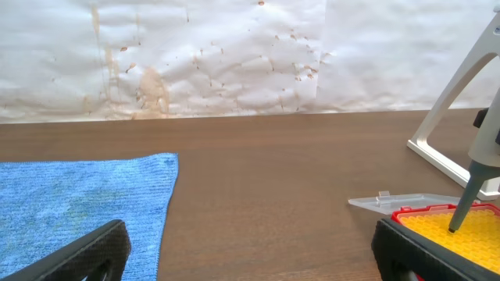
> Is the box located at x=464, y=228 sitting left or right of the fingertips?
right
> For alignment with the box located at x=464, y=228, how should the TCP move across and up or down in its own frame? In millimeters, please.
225 mm right and 128 mm down
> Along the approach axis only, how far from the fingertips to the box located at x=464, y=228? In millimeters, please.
142 mm
